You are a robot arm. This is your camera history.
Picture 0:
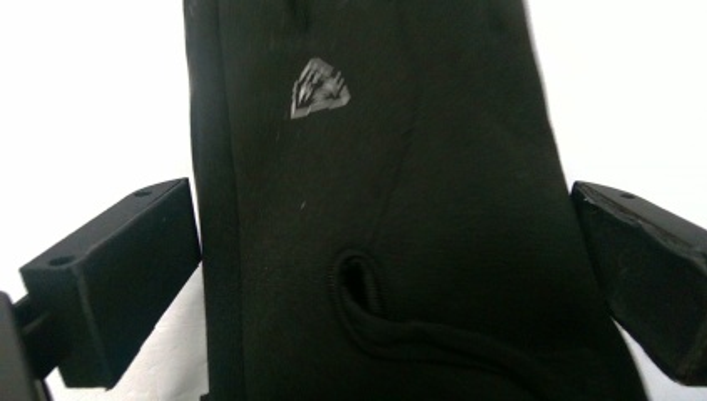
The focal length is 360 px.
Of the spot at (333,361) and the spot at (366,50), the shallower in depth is the spot at (333,361).
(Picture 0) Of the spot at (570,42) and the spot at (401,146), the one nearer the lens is the spot at (401,146).
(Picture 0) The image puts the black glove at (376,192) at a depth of 0.098 m.
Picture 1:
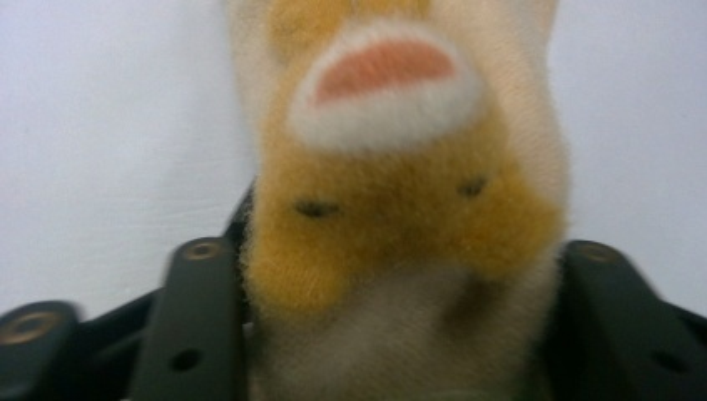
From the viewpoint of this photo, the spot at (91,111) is 0.120 m away.
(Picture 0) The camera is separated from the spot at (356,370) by 0.083 m.
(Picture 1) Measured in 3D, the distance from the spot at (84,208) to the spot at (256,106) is 0.064 m.
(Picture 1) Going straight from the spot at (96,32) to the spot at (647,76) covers 0.193 m.
